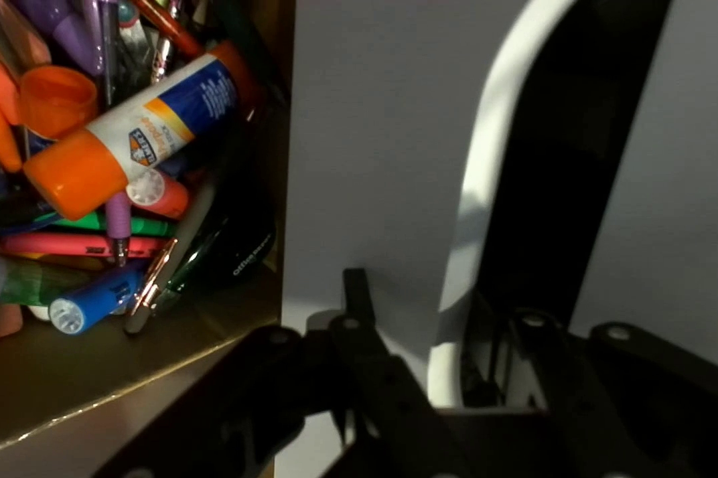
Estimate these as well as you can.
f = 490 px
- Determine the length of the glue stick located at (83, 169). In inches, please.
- 4 inches.
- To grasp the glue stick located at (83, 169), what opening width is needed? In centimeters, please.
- 3 centimeters.
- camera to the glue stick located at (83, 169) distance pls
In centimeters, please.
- 18 centimeters.
